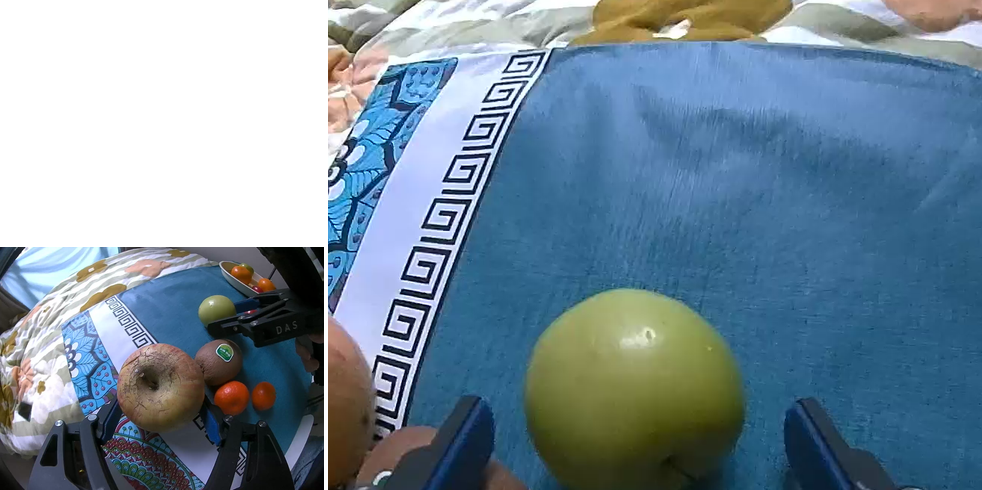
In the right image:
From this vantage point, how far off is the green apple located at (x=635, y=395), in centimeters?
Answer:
9.3
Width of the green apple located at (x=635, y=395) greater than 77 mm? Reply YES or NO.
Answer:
NO
